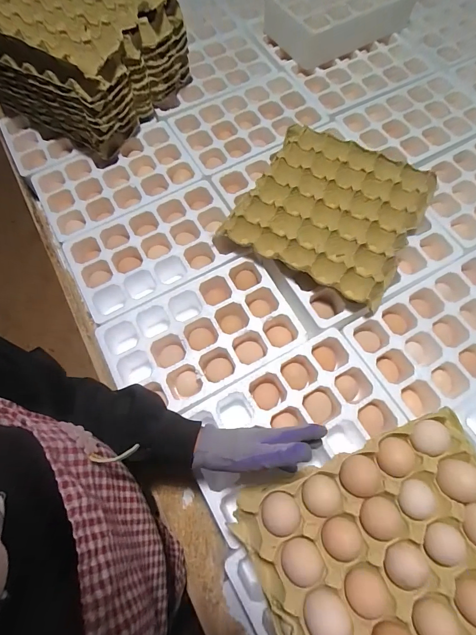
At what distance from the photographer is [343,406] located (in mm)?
487

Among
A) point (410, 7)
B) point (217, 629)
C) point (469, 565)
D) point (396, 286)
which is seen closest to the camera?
point (469, 565)

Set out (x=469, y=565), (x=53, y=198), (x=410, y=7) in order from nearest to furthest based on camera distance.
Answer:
(x=469, y=565)
(x=53, y=198)
(x=410, y=7)

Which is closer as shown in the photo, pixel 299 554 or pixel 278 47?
pixel 299 554

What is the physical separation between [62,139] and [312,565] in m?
0.861

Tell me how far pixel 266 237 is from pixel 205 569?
0.509 meters

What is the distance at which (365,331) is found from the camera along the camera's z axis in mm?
558

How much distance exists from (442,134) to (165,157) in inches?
22.61

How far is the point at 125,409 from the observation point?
0.380 m

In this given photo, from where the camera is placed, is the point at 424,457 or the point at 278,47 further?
the point at 278,47

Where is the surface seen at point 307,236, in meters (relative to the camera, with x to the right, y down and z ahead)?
(0.117, -0.137, 0.576)

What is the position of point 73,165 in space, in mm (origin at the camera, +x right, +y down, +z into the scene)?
(-334, -307, 684)

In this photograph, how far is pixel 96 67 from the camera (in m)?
0.556

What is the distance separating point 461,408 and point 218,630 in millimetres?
456

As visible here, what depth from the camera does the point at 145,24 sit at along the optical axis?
2.073 feet

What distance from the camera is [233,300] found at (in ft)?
1.808

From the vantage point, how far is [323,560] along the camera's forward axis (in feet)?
1.135

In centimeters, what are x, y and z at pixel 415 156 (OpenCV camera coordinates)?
(35.2, -31.9, 67.9)

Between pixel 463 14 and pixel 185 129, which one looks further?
pixel 463 14

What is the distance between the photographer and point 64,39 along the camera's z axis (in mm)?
559

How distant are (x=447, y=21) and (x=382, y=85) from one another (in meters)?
0.313

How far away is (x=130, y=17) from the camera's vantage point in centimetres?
60.7
